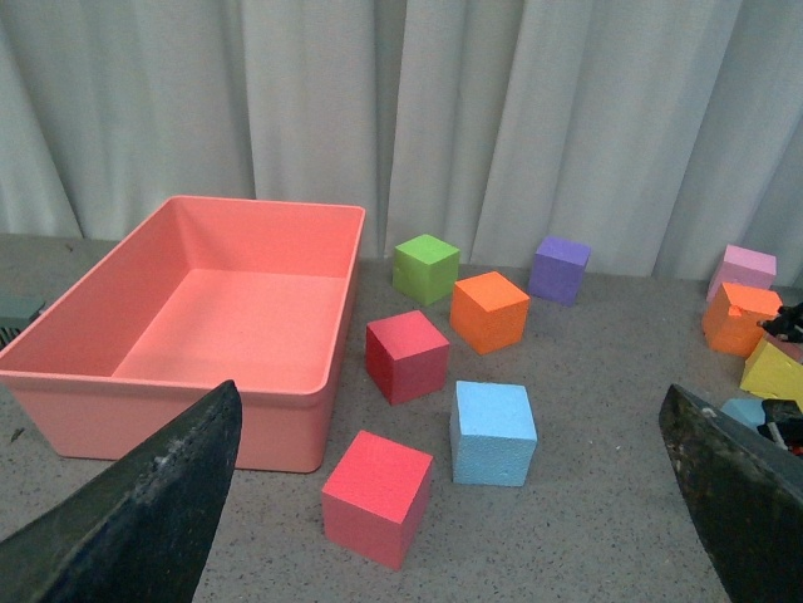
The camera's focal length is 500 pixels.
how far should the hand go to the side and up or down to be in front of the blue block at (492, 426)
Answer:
right 6.3 cm / down 20.4 cm
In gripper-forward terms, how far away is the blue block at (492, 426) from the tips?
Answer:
21.4 cm
